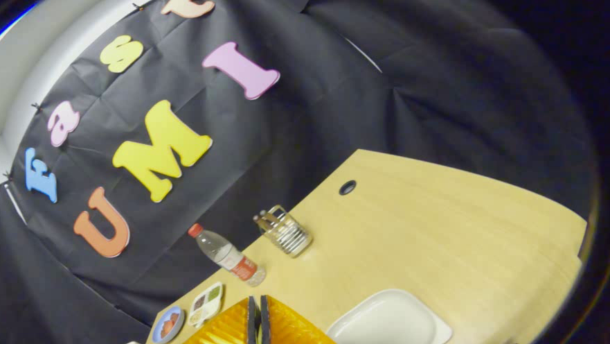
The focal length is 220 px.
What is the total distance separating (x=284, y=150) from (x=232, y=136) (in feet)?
0.679

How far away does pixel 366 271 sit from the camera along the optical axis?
1.092 ft

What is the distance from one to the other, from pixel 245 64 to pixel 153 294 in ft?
4.046

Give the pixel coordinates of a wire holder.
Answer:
[284, 230]

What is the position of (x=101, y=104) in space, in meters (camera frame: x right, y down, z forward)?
(-0.851, -0.391, 0.618)

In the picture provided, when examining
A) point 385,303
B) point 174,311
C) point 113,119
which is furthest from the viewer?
point 113,119

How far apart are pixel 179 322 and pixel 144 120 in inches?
34.26

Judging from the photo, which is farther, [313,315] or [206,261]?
[206,261]

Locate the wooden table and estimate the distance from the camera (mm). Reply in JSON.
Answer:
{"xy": [427, 236], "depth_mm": 309}

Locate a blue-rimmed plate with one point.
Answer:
[168,324]

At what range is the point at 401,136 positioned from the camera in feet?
2.950

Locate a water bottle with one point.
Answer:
(228, 254)

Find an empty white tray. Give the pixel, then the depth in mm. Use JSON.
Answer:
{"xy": [391, 328], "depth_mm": 190}

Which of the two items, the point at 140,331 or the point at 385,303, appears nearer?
the point at 385,303

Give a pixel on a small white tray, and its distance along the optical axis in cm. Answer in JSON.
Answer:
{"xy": [205, 304], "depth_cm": 50.8}

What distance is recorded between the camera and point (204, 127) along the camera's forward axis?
0.767 m

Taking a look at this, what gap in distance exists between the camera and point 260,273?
1.571 feet

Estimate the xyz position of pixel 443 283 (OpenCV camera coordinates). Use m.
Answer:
(0.196, 0.157, 0.218)

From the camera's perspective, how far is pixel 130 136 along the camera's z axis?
2.242 feet

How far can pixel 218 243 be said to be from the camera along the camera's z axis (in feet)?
1.444

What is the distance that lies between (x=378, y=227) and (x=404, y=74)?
647mm

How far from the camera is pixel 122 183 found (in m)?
0.683

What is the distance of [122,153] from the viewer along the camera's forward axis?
2.214ft
